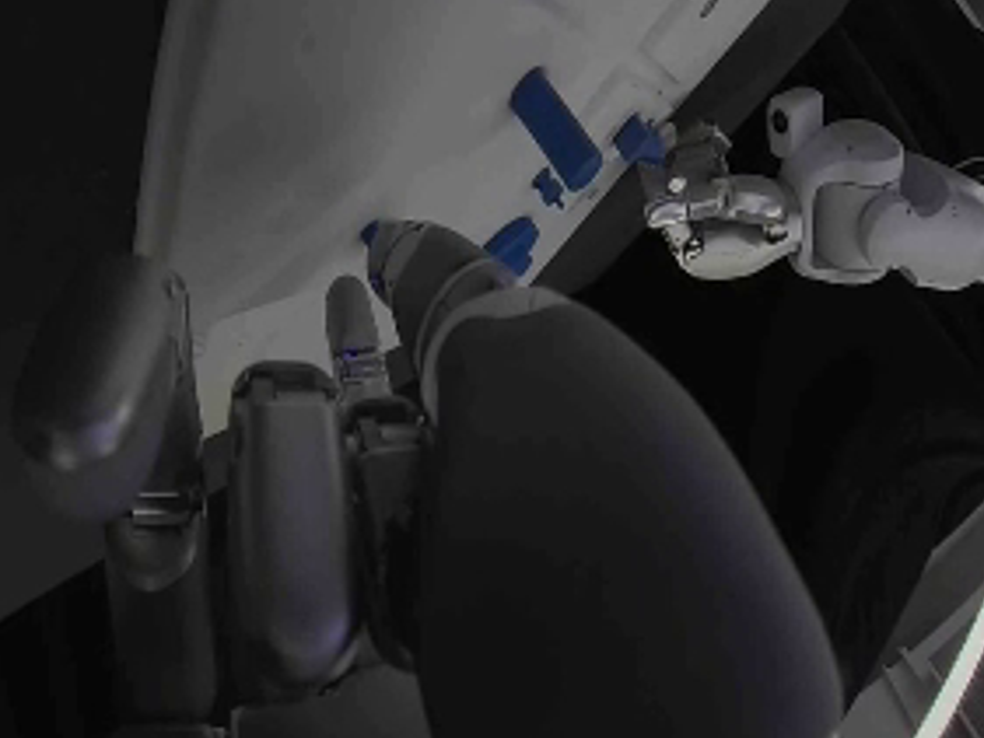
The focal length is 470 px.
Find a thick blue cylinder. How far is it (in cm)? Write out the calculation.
Position in the image: (537, 103)
Opposite edges: (522, 82), (590, 180)
Size in pixels = √((590 − 522)² + (180 − 82)²) = 119 px
Real size ≈ 3.7 cm
Depth = focal length × real size ÷ size in pixels = 470 × 3.7 ÷ 119 = 14.6 cm
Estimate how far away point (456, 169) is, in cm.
17.7
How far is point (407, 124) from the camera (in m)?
0.134
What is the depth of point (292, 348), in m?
0.219
